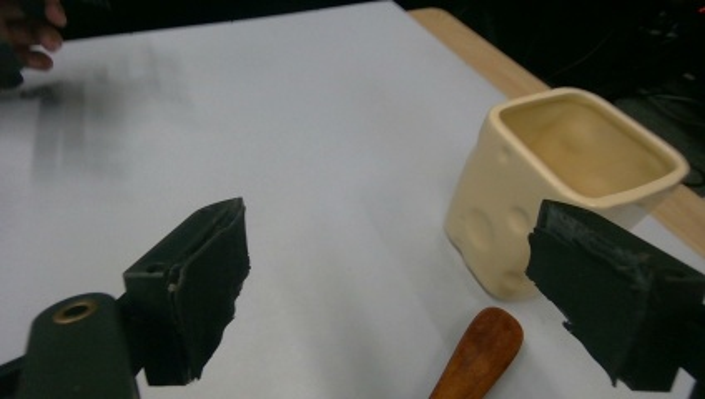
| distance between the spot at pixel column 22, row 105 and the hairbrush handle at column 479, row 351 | 46.1 cm |
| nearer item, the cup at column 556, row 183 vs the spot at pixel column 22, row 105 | The cup at column 556, row 183 |
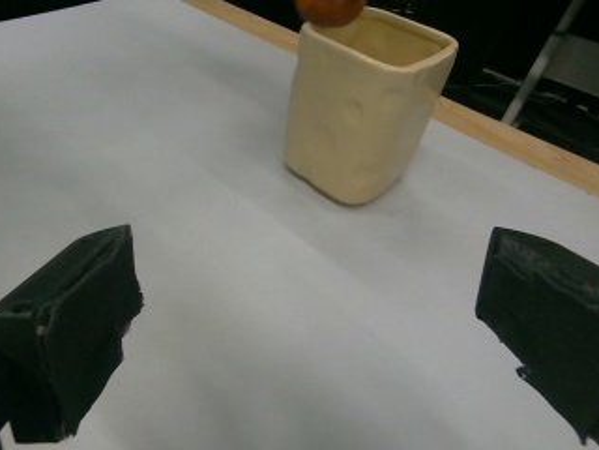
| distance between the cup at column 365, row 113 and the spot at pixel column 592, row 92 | 158.2 cm |
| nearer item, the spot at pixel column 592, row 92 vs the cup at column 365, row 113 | The cup at column 365, row 113 |
